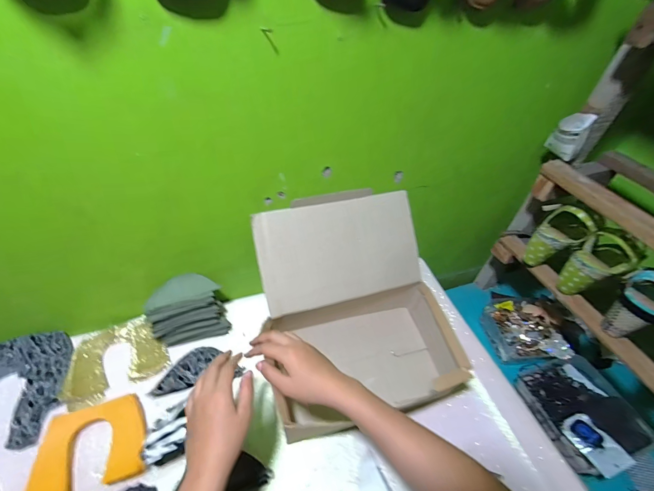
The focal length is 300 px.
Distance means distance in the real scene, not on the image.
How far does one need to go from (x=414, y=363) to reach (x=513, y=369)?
0.966 ft

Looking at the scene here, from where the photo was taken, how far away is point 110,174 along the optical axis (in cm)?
42.4

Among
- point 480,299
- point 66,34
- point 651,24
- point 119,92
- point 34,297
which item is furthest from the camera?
point 480,299

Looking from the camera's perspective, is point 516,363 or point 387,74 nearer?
point 387,74

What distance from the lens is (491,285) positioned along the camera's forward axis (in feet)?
2.941

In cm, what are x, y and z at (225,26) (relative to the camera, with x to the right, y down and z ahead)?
(-11.6, -25.0, 34.8)

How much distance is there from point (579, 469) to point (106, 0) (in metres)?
0.990

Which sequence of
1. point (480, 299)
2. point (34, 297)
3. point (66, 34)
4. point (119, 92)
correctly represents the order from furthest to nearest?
point (480, 299)
point (34, 297)
point (119, 92)
point (66, 34)

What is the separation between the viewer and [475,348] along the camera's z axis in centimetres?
63.1

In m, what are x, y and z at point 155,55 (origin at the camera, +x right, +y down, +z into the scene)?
(-0.195, -0.215, 0.345)

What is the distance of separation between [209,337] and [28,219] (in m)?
0.350

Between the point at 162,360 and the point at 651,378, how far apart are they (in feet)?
2.819

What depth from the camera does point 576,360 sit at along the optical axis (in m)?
0.705

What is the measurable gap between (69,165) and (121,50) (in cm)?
16.9

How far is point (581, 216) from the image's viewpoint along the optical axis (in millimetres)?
571

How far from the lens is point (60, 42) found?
313mm

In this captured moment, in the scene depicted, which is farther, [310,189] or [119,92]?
[310,189]

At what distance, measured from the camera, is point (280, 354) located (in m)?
0.385

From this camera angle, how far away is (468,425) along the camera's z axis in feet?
1.801

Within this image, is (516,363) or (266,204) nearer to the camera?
(266,204)

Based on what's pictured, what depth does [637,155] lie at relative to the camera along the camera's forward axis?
674mm

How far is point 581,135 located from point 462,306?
1.755ft

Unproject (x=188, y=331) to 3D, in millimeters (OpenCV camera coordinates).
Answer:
(-277, 173, 610)
